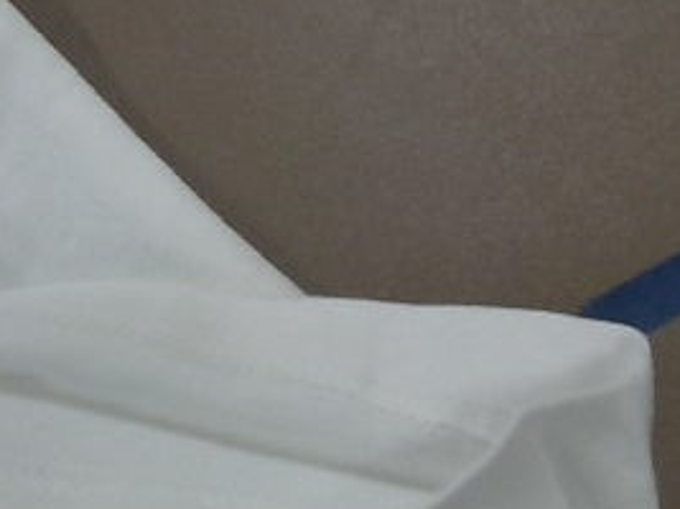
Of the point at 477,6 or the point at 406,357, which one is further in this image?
the point at 477,6

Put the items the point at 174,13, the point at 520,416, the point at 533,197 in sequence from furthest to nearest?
the point at 174,13 > the point at 533,197 > the point at 520,416

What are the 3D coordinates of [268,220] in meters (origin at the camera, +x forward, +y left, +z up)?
(0.218, 0.013, 0.006)

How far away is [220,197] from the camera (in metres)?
0.222

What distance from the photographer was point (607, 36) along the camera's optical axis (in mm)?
222

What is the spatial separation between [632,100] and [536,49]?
21 millimetres

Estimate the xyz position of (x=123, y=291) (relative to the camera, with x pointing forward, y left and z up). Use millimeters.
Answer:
(217, 39, -7)

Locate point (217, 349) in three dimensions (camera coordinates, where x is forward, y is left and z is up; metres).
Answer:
(0.207, 0.021, -0.017)

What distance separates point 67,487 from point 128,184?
5.7 cm

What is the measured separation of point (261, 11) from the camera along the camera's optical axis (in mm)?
236

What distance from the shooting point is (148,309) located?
0.214 meters

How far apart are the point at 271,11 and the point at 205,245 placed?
51mm

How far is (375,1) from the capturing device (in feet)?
0.765

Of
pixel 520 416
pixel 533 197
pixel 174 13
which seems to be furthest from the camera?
pixel 174 13

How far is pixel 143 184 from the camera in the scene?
0.739 ft

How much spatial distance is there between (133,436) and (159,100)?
0.066 metres

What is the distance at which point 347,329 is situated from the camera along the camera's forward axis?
0.205 metres

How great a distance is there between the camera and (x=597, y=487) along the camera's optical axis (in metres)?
0.189

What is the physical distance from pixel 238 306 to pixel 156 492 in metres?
0.035

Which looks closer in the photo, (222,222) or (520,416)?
(520,416)

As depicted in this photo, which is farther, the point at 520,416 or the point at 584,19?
the point at 584,19

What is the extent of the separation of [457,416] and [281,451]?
0.031 metres

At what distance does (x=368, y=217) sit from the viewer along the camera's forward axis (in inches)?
8.49
